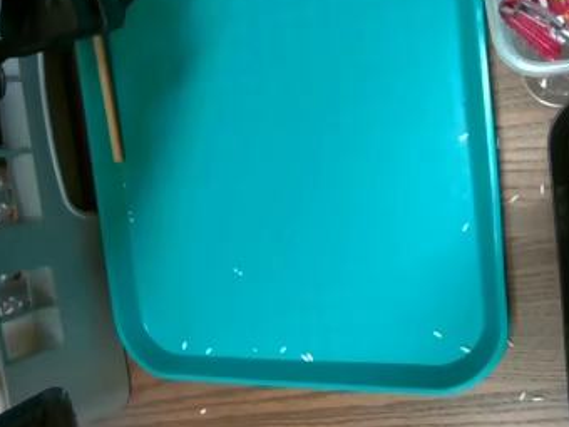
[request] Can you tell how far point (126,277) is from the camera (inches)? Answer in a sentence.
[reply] It's about 17.6 inches away.
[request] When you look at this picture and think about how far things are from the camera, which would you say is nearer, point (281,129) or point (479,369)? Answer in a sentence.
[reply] The nearer one is point (479,369).
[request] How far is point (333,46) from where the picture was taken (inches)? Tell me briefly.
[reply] Around 13.7 inches.
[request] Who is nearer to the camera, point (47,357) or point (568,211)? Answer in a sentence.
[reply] Point (568,211) is nearer the lens.
